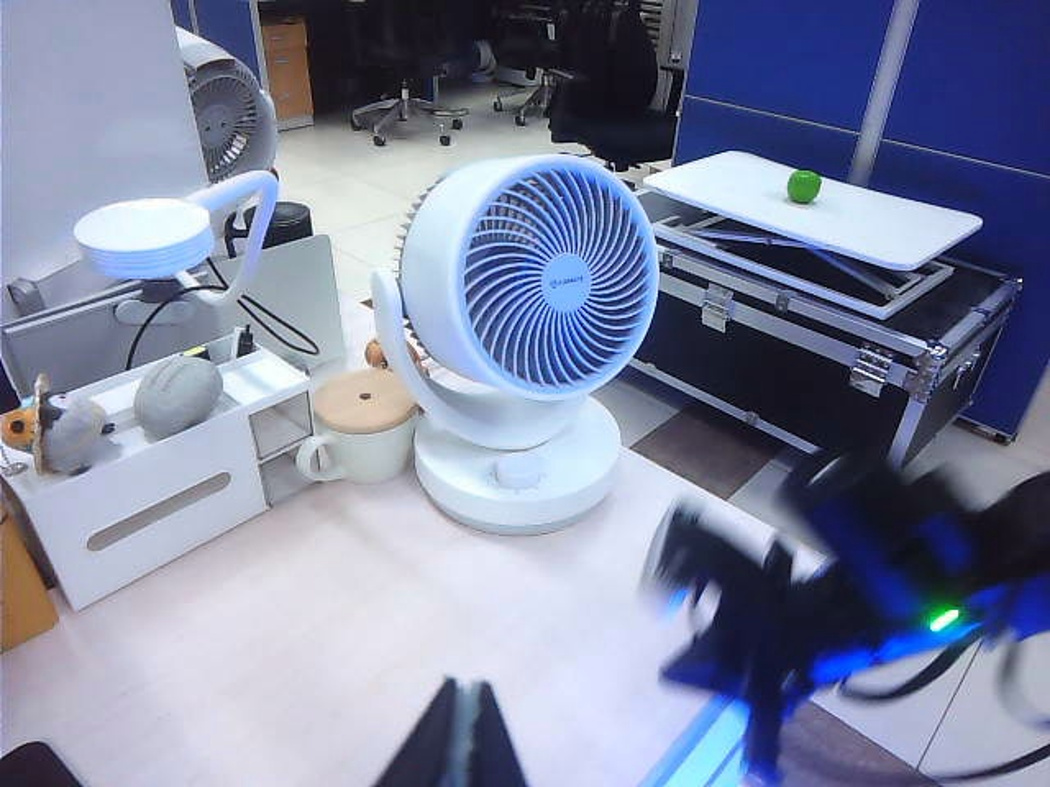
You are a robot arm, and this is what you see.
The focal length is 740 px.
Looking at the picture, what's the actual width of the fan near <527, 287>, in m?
0.22 m
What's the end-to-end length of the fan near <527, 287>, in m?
0.33 m
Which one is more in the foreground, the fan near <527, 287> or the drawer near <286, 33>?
the fan
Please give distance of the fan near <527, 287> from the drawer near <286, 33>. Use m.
4.35 m
